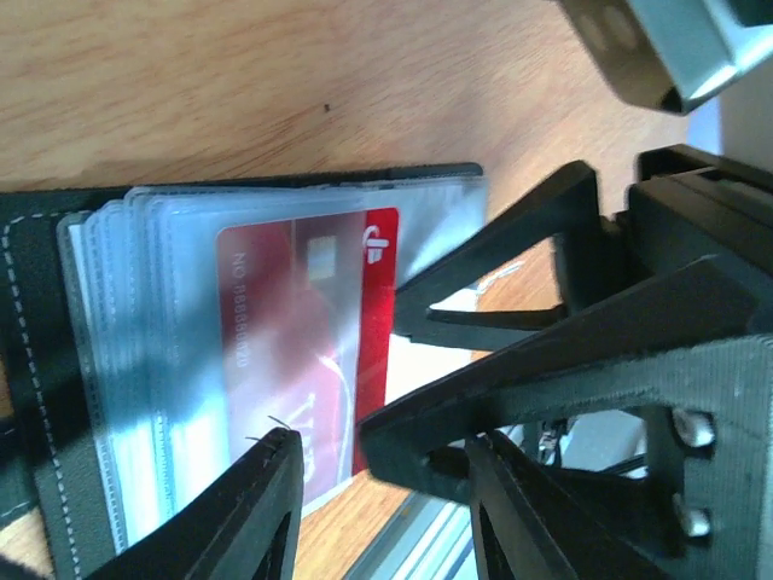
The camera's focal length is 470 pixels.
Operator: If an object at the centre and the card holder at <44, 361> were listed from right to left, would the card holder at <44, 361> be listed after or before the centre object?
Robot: After.
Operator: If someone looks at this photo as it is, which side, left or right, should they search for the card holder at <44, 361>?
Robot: Left.
